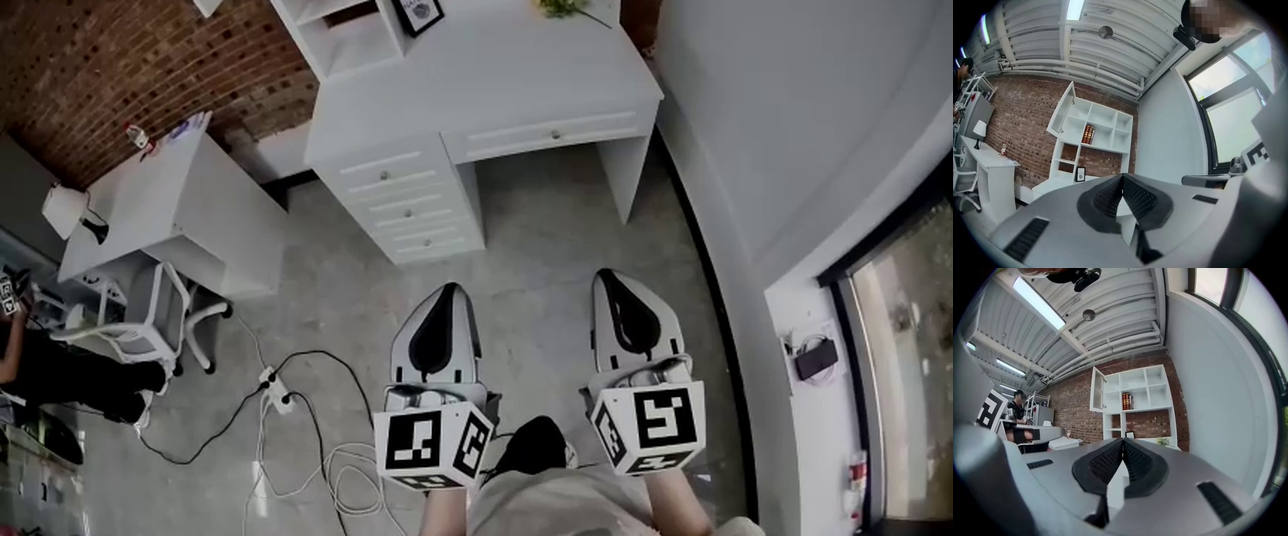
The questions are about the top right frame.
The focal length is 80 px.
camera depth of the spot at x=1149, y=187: 0.067 meters
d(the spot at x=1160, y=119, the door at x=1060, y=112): 1.359 meters
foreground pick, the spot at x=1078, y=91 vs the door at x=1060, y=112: the door at x=1060, y=112
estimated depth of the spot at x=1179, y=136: 0.811 meters
